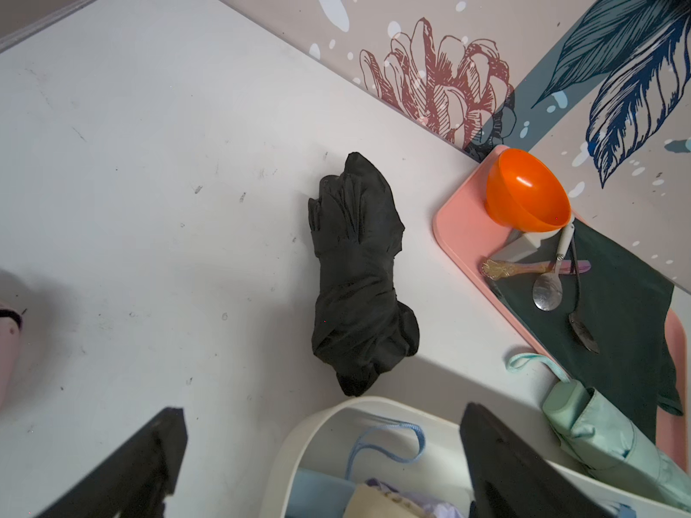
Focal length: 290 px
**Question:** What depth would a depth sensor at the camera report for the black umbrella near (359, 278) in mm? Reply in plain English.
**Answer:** From the viewpoint of this photo, the black umbrella near (359, 278) is 229 millimeters away.

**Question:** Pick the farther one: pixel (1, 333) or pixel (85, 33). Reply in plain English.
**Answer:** In terms of distance to the camera, between pixel (1, 333) and pixel (85, 33) the larger belongs to pixel (85, 33).

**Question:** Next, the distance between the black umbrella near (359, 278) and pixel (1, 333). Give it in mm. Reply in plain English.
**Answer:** The segment joining the black umbrella near (359, 278) and pixel (1, 333) has a length of 222 millimeters.

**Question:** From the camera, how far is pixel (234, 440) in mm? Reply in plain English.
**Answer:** Pixel (234, 440) is at a depth of 198 millimeters.

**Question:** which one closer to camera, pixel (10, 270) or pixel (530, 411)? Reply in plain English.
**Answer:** When pixel (10, 270) and pixel (530, 411) are compared by distance to the camera, the closer is pixel (10, 270).

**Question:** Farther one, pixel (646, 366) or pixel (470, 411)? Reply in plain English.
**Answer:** Between pixel (646, 366) and pixel (470, 411), the one lying at greater depth is pixel (646, 366).

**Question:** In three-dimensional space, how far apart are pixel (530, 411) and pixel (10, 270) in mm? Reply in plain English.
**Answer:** A string stretched from pixel (530, 411) to pixel (10, 270) would measure 457 millimeters.

